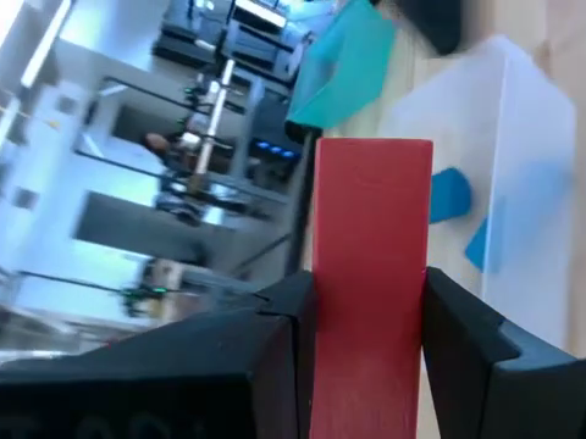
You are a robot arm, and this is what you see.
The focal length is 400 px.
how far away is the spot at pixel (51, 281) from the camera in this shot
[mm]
3691
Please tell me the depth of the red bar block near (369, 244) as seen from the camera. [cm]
9.7
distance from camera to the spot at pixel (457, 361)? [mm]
74
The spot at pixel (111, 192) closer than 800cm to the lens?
yes
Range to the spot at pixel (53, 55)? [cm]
408.4
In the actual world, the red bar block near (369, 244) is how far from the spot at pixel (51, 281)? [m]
4.227
